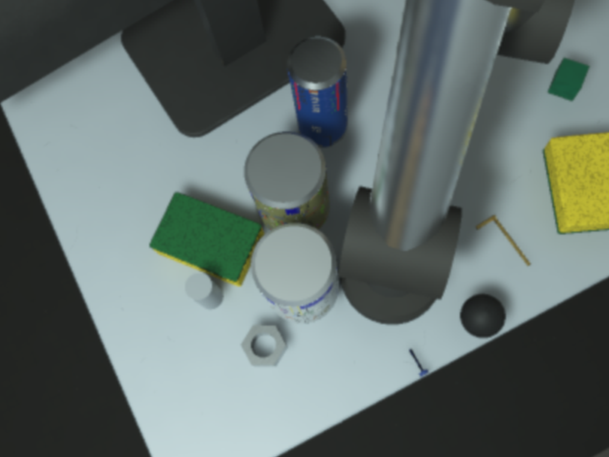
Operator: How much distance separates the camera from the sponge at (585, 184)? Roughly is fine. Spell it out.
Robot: sixty-three centimetres
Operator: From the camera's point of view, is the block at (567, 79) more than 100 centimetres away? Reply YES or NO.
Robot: NO
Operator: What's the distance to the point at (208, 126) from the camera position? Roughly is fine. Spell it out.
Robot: seventy centimetres
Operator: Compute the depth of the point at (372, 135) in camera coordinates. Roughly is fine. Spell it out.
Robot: seventy centimetres
